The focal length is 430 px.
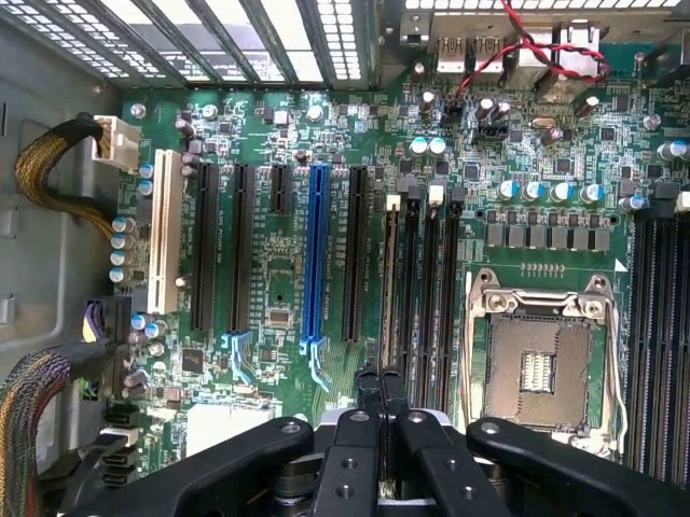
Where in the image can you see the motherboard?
[280,312]

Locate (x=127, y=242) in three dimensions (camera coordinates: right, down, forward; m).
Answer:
(-0.118, -0.011, 0.230)

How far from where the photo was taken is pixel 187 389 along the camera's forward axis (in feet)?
0.766

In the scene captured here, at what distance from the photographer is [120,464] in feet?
0.749

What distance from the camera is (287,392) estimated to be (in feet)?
0.748

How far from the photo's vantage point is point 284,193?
21.9 cm

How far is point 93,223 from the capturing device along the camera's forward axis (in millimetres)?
225

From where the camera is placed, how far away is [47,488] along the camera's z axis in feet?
0.688

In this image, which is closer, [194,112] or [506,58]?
[506,58]

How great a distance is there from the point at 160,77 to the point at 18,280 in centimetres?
12.1

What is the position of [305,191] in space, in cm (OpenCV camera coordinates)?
(-2.1, -3.9, 22.7)

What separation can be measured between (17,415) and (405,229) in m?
0.180

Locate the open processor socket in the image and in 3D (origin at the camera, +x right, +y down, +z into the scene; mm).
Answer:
(540, 361), at (100, 50, 214)

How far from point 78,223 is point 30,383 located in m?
0.091

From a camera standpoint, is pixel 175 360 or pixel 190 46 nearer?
pixel 190 46

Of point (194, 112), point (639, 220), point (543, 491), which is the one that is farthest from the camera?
point (194, 112)

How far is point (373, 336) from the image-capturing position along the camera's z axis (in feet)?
0.732

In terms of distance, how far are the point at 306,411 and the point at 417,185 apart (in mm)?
133

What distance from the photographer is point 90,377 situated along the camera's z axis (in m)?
0.181
